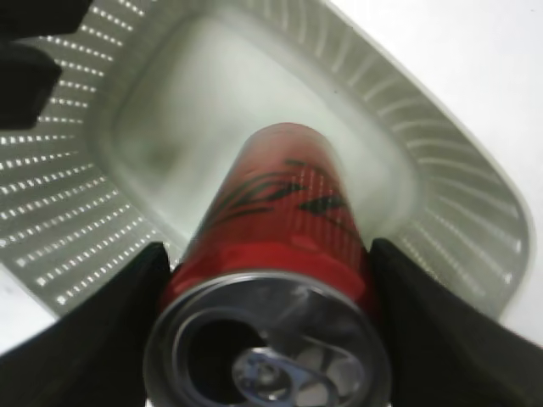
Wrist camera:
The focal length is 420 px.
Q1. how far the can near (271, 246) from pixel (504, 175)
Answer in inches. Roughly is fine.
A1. 9

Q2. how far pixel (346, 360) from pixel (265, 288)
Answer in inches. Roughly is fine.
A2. 1

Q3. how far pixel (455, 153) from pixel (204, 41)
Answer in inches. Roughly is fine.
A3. 7

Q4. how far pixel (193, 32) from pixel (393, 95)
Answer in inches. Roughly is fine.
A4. 5

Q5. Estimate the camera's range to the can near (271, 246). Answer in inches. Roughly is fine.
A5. 4

